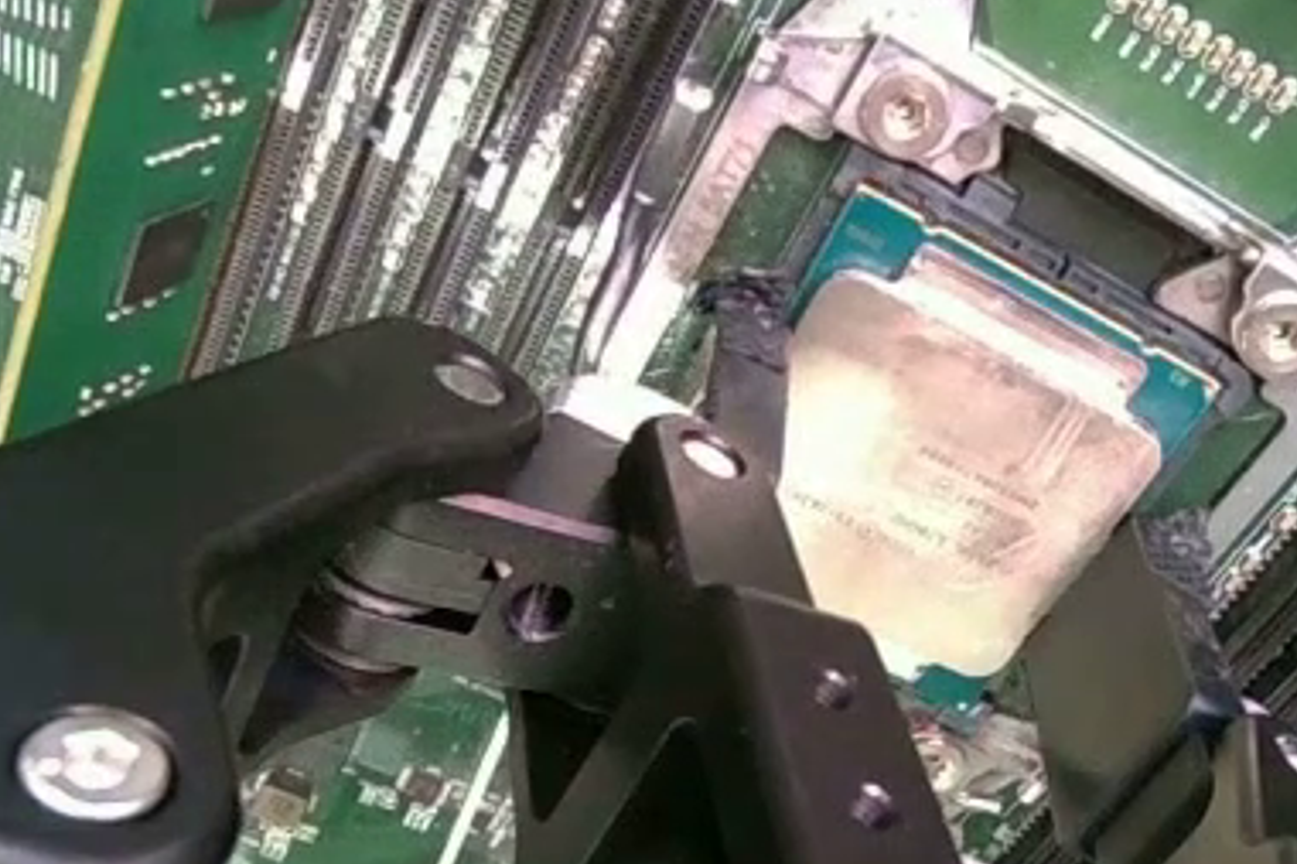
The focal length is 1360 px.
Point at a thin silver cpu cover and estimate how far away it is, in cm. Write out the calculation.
Position in the image: (964, 445)
Edge pixels: (796, 340), (1080, 565)
Apparent span = sqrt((1080 - 796)**2 + (565 - 340)**2) = 362 px
Real span ~ 4.1 cm
Distance from the camera = focal length * real span / apparent span = 1360 * 4.1 / 362 = 15.4 cm
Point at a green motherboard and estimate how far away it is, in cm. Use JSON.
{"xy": [162, 76], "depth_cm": 11.0}
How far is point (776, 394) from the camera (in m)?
0.130
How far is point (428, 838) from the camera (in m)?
0.195
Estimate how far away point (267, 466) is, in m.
0.086
